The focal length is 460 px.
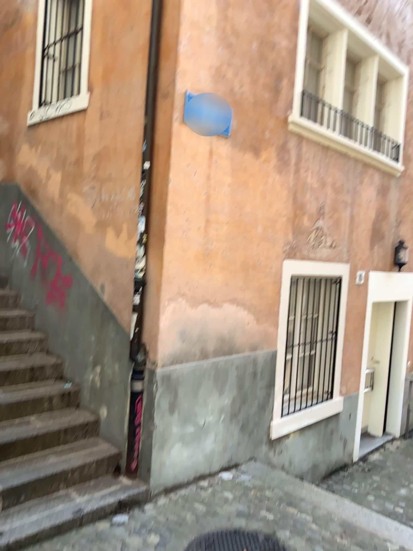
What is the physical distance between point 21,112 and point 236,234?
2753 millimetres

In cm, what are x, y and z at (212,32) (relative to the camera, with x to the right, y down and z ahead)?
(4, -185, 352)

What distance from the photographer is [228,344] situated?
3955mm

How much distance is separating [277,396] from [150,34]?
3.37m

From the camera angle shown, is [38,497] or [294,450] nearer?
[38,497]

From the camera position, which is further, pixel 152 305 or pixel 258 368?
pixel 258 368

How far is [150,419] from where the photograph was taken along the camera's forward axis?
3.36 metres

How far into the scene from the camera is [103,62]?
3889mm

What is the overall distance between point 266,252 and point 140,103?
1676mm

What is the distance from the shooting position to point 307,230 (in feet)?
15.4

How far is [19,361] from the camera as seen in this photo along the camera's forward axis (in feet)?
12.7

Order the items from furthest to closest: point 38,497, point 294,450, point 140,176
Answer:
1. point 294,450
2. point 140,176
3. point 38,497

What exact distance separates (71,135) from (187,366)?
2.34 metres

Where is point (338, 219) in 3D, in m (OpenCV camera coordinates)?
(1.42, -0.59, 4.99)

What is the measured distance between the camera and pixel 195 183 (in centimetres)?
353

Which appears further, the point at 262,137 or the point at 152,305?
the point at 262,137

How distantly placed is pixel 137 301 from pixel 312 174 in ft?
7.49

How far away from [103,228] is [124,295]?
0.62 m

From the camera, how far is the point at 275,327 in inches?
173

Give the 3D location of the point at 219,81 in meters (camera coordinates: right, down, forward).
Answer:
(0.09, -1.51, 3.61)

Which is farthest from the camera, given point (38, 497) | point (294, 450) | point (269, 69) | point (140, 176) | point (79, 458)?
point (294, 450)

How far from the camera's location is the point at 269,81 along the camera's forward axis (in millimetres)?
4043

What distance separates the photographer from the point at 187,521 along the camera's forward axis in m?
3.10
